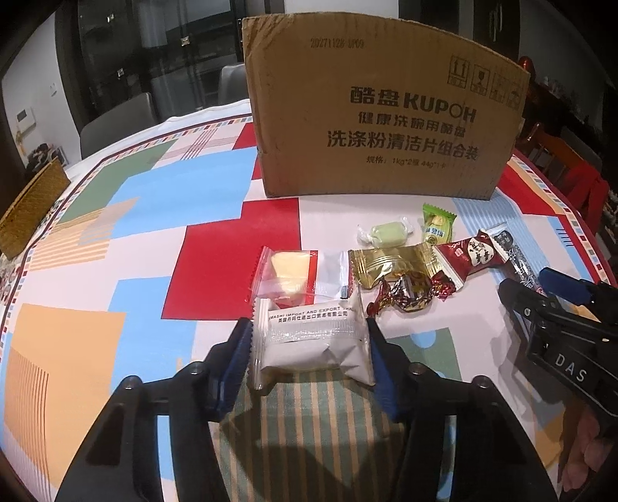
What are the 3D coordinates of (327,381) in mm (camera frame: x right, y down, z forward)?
(11, 59, 108)

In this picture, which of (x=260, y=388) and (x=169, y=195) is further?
(x=169, y=195)

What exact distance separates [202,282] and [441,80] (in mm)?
214

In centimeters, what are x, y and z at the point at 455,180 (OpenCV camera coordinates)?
(13.3, -7.3, 17.3)

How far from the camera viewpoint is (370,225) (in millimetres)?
170

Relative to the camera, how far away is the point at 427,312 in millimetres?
127

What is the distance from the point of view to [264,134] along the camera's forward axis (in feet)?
0.48

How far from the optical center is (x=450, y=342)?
113mm

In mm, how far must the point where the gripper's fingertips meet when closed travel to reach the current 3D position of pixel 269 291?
27

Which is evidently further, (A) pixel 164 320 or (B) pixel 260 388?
(A) pixel 164 320

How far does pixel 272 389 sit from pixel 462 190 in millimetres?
222

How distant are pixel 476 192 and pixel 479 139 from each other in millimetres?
59

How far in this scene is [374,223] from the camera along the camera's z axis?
17.2 centimetres

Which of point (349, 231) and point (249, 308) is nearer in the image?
point (249, 308)

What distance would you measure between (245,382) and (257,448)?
3.6cm

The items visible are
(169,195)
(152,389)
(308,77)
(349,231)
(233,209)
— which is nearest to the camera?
(152,389)

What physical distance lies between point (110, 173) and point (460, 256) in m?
0.53

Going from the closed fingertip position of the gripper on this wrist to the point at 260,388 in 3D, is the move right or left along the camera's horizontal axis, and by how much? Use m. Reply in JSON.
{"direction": "left", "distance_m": 0.022}

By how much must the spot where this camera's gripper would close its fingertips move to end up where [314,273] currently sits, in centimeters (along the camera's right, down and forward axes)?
(0.5, -2.8, 1.0)

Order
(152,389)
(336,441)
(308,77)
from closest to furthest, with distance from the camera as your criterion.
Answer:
(152,389), (336,441), (308,77)

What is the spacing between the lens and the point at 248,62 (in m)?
0.10

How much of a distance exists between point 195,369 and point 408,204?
0.19 meters

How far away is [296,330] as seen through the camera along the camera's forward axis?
0.10 metres

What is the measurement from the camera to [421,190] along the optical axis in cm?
18.5

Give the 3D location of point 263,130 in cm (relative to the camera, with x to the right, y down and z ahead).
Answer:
(-3.0, -9.1, 14.4)

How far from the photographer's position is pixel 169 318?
131 mm

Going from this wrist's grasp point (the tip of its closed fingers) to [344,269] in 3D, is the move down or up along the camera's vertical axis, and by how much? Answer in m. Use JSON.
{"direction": "up", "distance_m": 0.030}
